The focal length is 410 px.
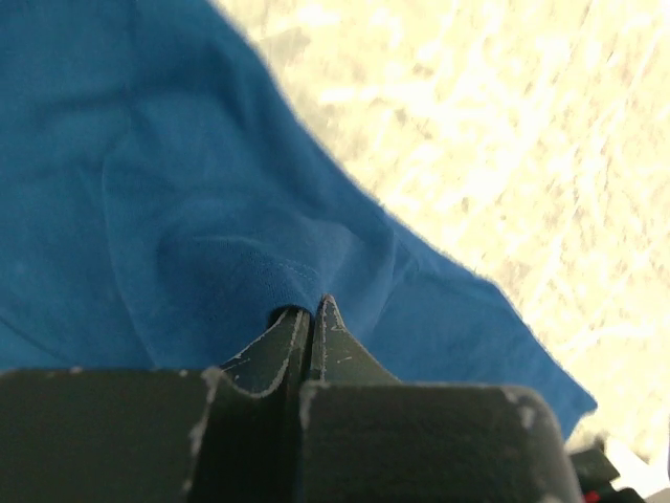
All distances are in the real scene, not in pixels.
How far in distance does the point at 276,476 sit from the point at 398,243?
0.23 m

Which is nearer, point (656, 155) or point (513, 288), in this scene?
point (513, 288)

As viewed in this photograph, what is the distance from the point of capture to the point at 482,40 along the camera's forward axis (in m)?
0.30

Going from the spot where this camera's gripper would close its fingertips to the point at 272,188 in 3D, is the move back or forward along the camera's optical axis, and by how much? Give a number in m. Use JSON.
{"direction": "forward", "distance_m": 0.088}

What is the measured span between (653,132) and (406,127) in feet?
1.12

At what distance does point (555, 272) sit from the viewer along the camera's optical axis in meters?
0.41

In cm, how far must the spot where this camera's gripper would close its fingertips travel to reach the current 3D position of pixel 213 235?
8.0

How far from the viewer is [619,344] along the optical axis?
504 mm

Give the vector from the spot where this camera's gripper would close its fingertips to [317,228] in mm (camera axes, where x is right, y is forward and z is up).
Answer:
(-3, 95, 33)

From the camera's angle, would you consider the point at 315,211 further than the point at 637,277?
No

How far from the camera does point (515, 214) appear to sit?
35.8 centimetres

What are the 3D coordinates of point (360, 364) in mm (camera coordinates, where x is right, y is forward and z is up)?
(6, 84, -23)

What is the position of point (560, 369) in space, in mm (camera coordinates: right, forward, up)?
(249, 446, -126)

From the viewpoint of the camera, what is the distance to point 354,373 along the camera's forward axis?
79 millimetres

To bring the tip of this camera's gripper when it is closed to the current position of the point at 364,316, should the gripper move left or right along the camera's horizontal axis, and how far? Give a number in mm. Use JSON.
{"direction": "right", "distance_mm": 28}

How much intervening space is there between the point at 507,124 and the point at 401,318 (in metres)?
0.18

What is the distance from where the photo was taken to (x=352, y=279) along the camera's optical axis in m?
0.27

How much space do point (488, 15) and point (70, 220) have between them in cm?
30.7

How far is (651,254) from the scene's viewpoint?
0.50 meters

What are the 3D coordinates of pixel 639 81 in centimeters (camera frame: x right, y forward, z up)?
(30.9, 40.9, 17.5)

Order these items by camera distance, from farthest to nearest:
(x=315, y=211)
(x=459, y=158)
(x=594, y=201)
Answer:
(x=594, y=201), (x=459, y=158), (x=315, y=211)

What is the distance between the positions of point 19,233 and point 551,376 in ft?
1.57

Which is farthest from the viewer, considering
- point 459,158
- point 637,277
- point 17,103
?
point 637,277

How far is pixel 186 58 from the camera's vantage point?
20.2cm

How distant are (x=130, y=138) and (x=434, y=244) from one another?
22.0cm

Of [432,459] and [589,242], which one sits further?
[589,242]

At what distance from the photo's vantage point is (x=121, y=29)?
18.7 centimetres
